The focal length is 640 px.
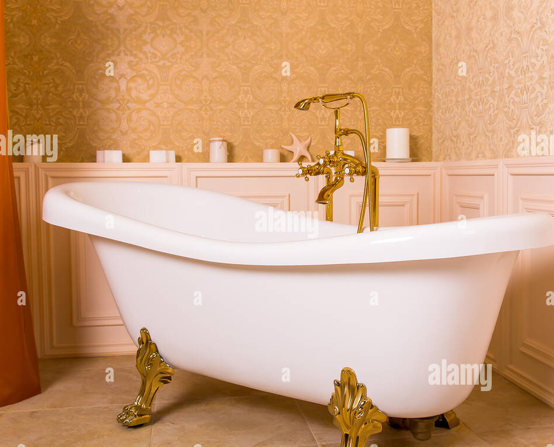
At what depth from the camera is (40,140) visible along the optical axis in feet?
8.76

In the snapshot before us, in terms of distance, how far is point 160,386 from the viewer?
6.19 ft

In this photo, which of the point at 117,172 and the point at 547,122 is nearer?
the point at 547,122

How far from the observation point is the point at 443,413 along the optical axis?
1.67 meters

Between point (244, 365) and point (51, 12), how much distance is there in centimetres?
181

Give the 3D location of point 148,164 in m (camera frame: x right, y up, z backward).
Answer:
(-0.53, 0.24, -2.66)

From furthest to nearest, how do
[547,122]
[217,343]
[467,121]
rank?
[467,121] > [547,122] > [217,343]

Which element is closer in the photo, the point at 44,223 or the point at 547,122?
the point at 547,122

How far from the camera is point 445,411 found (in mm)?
1515

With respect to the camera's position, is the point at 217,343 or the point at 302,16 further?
the point at 302,16

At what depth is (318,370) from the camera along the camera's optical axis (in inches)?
60.2

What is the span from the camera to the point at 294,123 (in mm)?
2840

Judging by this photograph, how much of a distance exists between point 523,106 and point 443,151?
702 millimetres

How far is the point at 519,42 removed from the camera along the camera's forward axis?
2165 millimetres

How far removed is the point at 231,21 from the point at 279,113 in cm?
44

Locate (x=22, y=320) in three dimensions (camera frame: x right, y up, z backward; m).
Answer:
(-0.85, -0.32, -2.14)

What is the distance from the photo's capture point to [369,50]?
2.87 m

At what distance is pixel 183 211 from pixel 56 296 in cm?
74

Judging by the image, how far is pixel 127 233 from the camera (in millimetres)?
1693

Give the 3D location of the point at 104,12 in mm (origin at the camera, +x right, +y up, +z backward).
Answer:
(-717, 879, -2714)

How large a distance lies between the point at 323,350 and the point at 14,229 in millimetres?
1215

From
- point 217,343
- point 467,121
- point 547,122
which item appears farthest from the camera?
point 467,121

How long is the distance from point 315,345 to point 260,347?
0.17 metres
